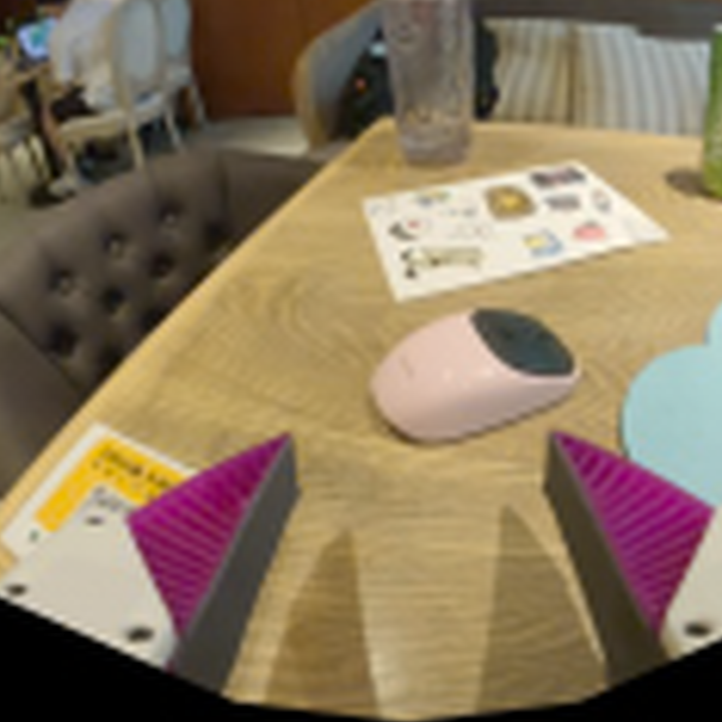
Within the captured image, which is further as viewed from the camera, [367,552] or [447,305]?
[447,305]

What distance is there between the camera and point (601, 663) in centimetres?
16.7

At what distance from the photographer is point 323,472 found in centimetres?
26.3

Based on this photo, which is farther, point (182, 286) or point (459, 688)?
point (182, 286)

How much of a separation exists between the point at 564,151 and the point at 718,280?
0.25 meters

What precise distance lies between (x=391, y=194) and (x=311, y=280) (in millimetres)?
142

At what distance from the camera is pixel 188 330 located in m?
0.36

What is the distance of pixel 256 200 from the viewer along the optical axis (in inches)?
29.83

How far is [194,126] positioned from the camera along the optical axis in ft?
10.91

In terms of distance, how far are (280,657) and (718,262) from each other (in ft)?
1.21

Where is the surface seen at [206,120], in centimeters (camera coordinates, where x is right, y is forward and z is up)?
(-111.0, 337.7, 161.0)

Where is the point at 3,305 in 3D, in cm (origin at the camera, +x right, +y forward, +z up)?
(-43.8, 55.0, 3.8)

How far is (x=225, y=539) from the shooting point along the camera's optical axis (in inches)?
4.36

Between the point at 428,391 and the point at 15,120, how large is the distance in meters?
3.50

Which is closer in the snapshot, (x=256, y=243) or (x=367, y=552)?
(x=367, y=552)

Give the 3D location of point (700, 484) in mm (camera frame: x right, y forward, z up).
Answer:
(153, 211, -67)

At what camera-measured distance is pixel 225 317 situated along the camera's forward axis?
0.37 m

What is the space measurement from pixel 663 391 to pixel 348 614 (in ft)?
0.63

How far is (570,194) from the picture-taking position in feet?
1.39

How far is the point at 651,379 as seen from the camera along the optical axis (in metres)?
0.26

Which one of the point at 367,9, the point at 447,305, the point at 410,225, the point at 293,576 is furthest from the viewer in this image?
the point at 367,9

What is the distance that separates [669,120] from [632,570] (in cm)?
116.7

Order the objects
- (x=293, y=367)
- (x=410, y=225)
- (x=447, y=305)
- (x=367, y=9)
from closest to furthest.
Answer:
(x=293, y=367)
(x=447, y=305)
(x=410, y=225)
(x=367, y=9)
